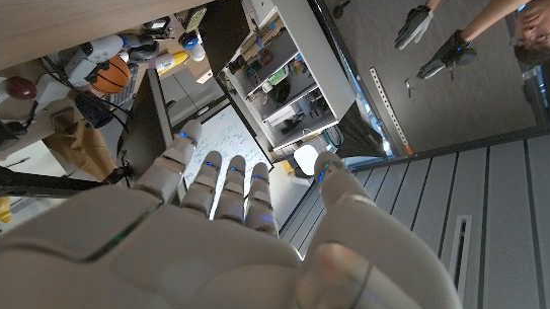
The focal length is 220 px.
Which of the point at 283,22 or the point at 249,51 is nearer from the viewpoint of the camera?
the point at 283,22

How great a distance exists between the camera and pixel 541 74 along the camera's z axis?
1427 mm

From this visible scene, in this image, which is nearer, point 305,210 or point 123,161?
point 123,161

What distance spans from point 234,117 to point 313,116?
0.854 meters

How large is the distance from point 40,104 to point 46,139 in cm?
55.9

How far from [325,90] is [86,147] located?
1675mm

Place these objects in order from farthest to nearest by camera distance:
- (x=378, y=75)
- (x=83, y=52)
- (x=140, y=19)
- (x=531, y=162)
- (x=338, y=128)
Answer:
1. (x=338, y=128)
2. (x=378, y=75)
3. (x=531, y=162)
4. (x=83, y=52)
5. (x=140, y=19)

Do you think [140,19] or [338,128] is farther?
[338,128]

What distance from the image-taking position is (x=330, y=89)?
1.999 m

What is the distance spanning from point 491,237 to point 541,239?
0.624 ft

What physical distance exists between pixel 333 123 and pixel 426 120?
2.863ft

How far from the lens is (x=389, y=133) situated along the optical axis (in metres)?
2.369

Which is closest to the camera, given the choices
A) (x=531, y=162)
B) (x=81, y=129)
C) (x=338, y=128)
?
(x=81, y=129)

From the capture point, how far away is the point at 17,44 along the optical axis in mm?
312

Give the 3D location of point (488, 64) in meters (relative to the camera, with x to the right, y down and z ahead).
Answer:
(1.486, -0.575, 1.592)

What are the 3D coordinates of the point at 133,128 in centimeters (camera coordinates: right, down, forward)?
(-45.5, -7.7, 72.8)

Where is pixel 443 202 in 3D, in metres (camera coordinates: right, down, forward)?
(1.276, 0.336, 1.684)

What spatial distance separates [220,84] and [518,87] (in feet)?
7.890

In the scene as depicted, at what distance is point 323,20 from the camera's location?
2053 mm

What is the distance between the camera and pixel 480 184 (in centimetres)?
163.5

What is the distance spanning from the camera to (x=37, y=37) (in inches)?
12.82

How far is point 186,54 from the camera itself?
3.715 feet

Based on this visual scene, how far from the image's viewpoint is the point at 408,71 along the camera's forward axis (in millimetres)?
1927
